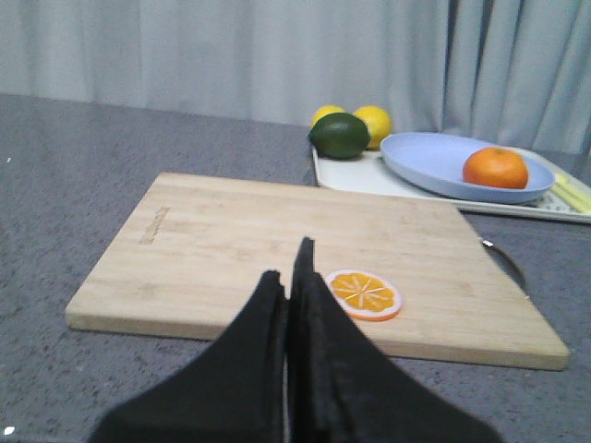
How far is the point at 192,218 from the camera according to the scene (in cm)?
41.5

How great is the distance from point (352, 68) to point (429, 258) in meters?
0.476

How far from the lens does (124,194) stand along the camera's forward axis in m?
0.482

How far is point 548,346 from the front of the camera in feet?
1.021

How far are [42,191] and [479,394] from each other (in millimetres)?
438

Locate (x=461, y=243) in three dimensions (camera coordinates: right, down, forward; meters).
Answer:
(0.156, 0.040, 0.431)

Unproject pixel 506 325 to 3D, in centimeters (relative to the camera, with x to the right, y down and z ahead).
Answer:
(15.0, 8.9, 32.6)

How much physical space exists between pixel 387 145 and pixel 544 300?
334mm

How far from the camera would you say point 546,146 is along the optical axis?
846 mm

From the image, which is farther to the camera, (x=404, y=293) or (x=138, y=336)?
(x=404, y=293)

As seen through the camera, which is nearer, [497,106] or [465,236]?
[465,236]

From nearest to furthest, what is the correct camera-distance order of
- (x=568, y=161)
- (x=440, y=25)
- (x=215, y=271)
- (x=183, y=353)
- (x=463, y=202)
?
1. (x=183, y=353)
2. (x=215, y=271)
3. (x=463, y=202)
4. (x=440, y=25)
5. (x=568, y=161)

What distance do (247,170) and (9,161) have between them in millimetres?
274

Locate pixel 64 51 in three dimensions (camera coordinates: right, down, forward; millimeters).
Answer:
(-387, -250, 761)

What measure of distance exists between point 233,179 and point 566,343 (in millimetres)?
345

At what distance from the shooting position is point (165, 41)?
753 millimetres

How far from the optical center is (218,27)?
29.39 inches

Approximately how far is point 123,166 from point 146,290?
0.912 ft

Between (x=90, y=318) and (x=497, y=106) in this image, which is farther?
(x=497, y=106)

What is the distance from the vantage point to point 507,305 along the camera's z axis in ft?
1.144

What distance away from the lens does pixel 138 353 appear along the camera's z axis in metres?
0.282

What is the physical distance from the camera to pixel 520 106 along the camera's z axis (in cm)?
81.0

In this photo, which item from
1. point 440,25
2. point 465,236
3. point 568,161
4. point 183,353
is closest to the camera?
point 183,353
